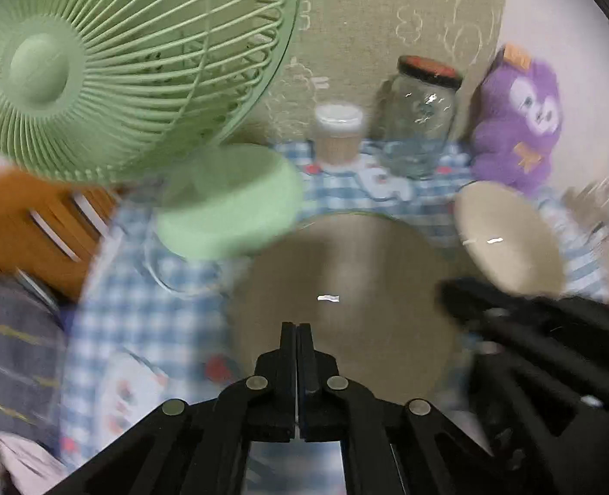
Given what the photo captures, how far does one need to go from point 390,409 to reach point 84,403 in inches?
10.11

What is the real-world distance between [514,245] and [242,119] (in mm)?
263

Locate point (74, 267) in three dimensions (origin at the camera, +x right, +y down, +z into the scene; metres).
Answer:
(-0.567, 0.040, 0.473)

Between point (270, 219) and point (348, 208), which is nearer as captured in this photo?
point (270, 219)

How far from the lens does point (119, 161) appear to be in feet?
0.37

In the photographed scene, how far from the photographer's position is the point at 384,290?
0.536 ft

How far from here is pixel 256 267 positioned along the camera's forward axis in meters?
0.16

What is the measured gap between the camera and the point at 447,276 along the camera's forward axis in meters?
0.14

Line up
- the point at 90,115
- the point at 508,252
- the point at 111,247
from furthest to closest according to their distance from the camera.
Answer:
the point at 111,247 → the point at 508,252 → the point at 90,115

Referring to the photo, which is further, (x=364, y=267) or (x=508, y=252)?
(x=508, y=252)

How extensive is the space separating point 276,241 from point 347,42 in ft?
0.85

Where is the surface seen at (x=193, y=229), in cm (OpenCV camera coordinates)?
(-10.6, -1.8, 24.0)

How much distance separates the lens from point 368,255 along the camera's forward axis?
0.17 metres

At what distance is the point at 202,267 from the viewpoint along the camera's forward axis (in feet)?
0.77

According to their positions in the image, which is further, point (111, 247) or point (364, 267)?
point (111, 247)

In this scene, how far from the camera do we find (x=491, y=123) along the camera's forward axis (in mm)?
263

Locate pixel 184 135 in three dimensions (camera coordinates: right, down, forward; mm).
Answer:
(-62, -60, 122)

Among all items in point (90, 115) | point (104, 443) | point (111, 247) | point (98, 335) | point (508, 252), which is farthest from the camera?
point (111, 247)

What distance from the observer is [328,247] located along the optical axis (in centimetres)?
17.4

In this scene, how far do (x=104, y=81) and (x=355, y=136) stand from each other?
25.4 centimetres

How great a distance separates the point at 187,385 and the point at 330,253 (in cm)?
14.8

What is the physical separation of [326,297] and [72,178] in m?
0.18

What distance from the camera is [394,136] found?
0.27 m
